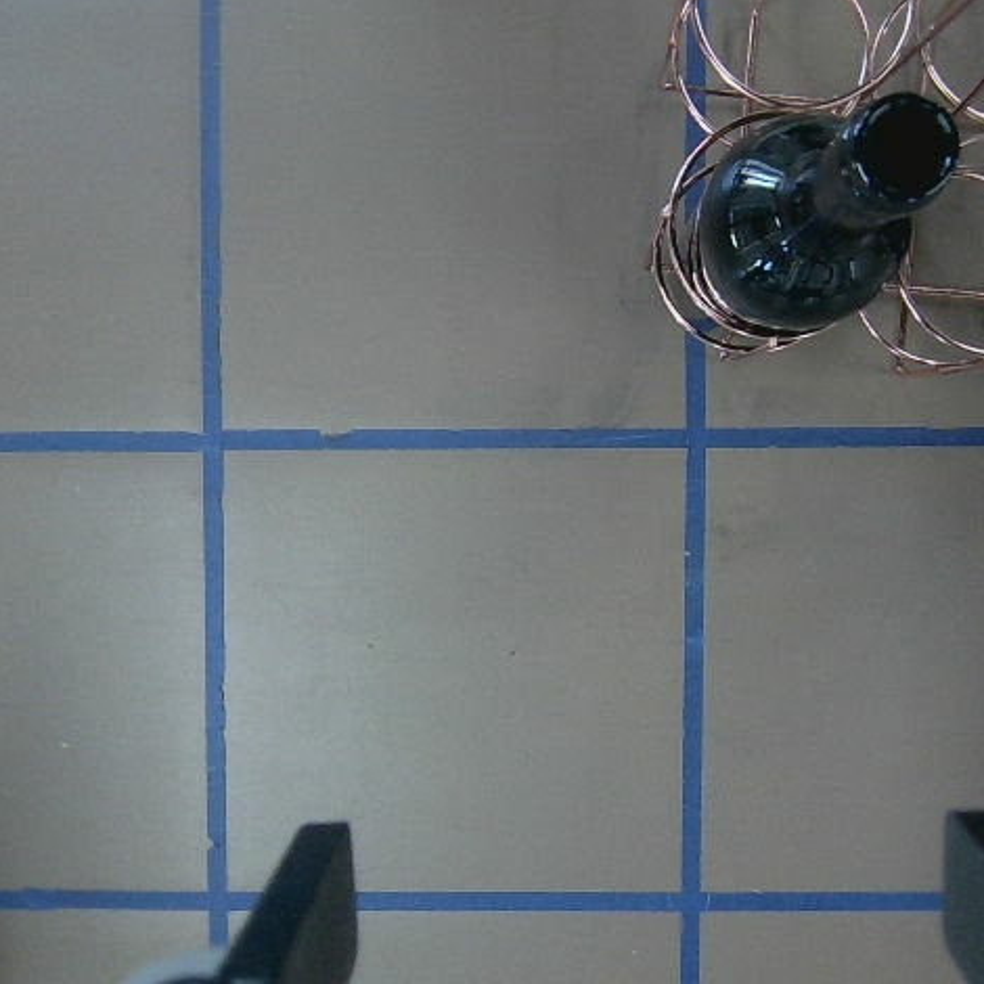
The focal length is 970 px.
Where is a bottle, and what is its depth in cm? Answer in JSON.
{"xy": [809, 204], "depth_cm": 28.6}
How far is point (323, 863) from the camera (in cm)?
13.0
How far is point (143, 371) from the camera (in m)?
0.490
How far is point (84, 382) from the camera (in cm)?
49.0
